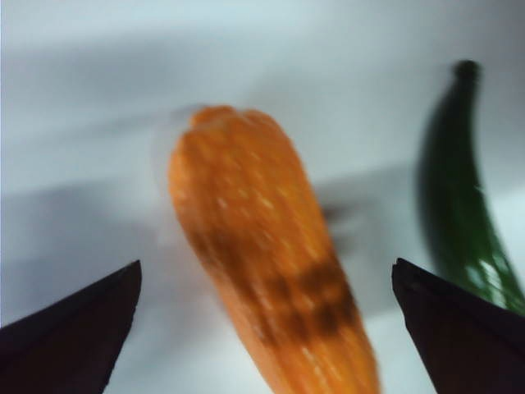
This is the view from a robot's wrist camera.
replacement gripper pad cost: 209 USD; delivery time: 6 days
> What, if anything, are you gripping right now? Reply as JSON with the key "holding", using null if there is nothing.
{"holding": null}
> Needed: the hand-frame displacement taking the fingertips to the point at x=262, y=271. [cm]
left 0.2 cm, up 0.5 cm and back 0.7 cm
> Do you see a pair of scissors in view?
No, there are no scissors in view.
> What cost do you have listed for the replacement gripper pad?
209 USD
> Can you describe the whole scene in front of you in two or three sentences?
A glossy orange, carrot-shaped object lies on a pale, whitish surface, with a slender, curved dark green object to its right. My two dark gripper fingers show at the lower left and lower right, and the picture is rather blurry.
